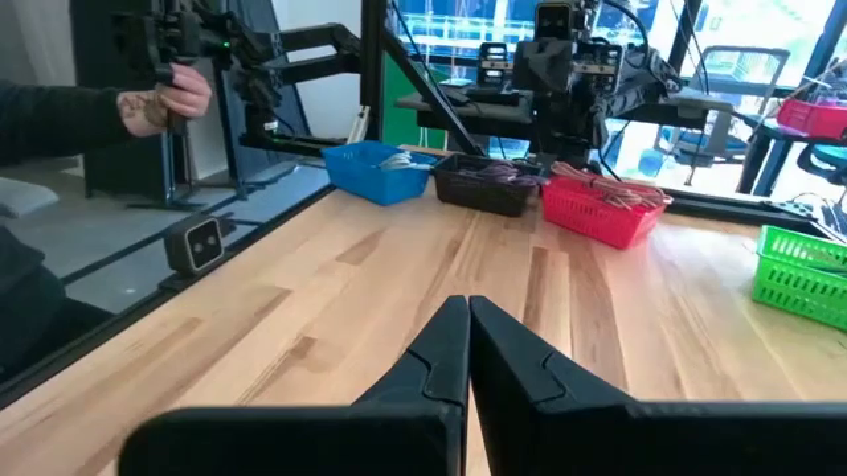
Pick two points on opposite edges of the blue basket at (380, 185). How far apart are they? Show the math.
Real span ≈ 17.2 cm
Opposite edges: (323, 150), (422, 190)
Span in pixels = √((422 - 323)² + (190 - 150)²) = 107 px
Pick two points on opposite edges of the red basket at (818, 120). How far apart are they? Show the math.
Real span ≈ 13.6 cm
Opposite edges: (810, 136), (815, 105)
Span in pixels = √((815 - 810)² + (136 - 105)²) = 31 px
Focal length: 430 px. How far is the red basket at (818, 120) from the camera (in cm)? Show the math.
Depth = focal length · real span / span in pixels = 430 · 13.6 / 31 = 188.6 cm
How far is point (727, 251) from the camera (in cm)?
57.9
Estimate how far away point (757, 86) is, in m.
2.827
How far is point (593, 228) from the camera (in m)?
0.577
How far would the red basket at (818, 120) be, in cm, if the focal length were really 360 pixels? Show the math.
Depth = focal length · real span / span in pixels = 360 · 13.6 / 31 = 157.9 cm
